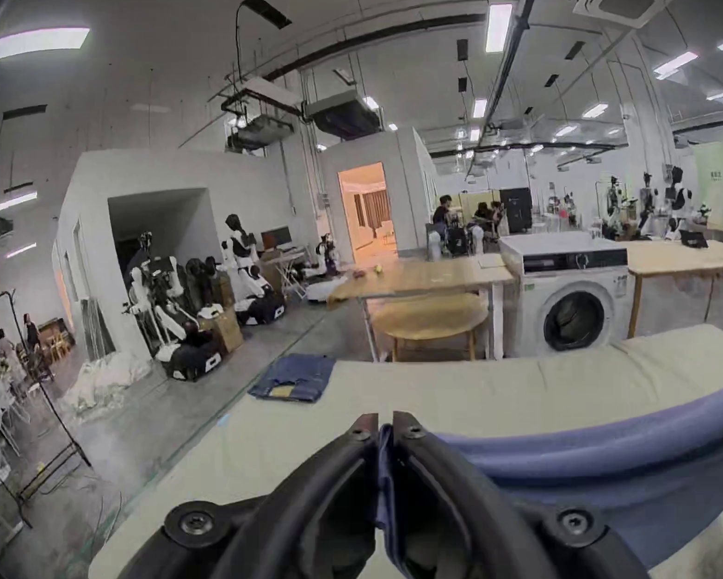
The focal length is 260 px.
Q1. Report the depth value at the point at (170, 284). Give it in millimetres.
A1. About 2425mm.

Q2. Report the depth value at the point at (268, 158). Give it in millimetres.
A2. About 5630mm.

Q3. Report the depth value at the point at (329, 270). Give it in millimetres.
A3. About 3736mm.

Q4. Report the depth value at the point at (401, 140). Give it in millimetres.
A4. About 5445mm.

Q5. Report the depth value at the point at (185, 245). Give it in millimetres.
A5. About 4564mm.

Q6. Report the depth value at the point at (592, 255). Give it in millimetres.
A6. About 870mm.

